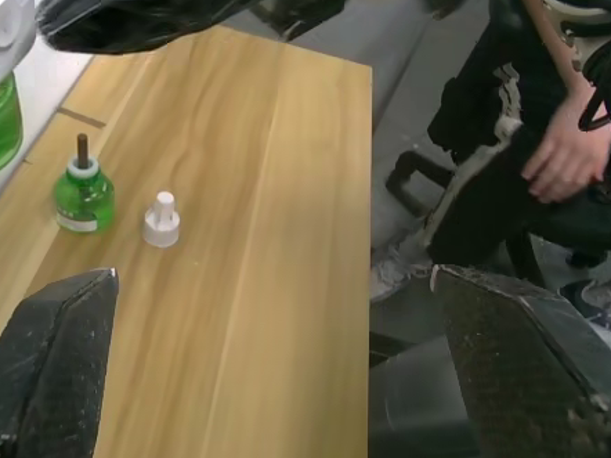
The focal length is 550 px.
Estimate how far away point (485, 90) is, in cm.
90.5
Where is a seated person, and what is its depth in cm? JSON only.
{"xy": [567, 145], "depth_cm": 78.9}
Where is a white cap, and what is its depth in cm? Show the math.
Position in the image: (159, 219)
Edges: (144, 220), (179, 220)
Size in pixels = 179 − 144 = 35 px
Physical size ≈ 2.5 cm
Distance = focal length × physical size / size in pixels = 550 × 2.5 / 35 = 39.3 cm
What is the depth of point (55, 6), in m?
0.132
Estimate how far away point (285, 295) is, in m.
0.392
